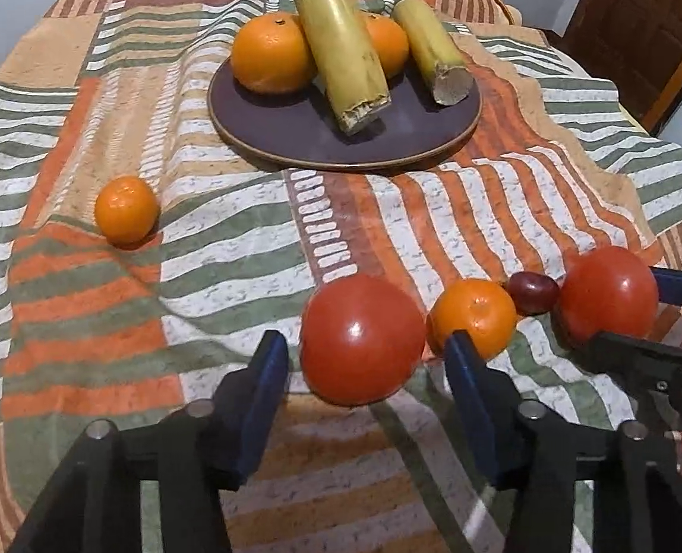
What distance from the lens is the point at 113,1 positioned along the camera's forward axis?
0.265 m

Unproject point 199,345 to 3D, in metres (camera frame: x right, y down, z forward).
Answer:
(-0.057, 0.028, 0.136)

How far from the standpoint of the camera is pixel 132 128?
0.225 metres

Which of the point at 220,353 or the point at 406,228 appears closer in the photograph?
the point at 220,353

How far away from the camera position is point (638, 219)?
6.82 inches

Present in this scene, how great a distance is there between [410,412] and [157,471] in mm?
84

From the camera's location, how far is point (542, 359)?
14.3 cm

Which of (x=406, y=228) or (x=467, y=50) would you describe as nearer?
(x=406, y=228)

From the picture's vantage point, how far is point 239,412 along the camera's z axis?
0.269ft

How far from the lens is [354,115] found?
19.4 cm

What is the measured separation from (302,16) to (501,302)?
201 mm

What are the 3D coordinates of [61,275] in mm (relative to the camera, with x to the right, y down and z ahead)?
(-142, 3, 145)

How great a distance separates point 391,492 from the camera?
11.1 cm

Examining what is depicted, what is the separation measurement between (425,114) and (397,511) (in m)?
0.232

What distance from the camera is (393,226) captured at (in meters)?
0.179

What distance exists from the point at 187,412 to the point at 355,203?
130 mm

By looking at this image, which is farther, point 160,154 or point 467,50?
point 467,50
